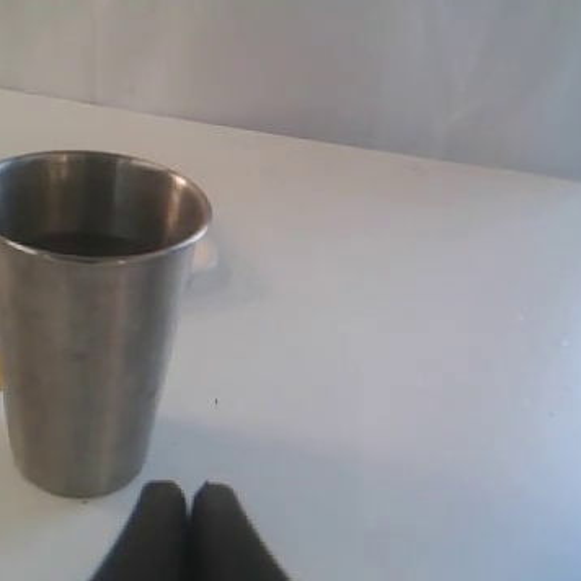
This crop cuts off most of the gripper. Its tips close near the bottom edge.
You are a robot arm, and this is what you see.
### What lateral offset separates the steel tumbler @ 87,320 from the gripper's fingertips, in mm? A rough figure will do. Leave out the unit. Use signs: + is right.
-31

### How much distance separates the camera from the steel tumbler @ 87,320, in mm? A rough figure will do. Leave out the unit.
268

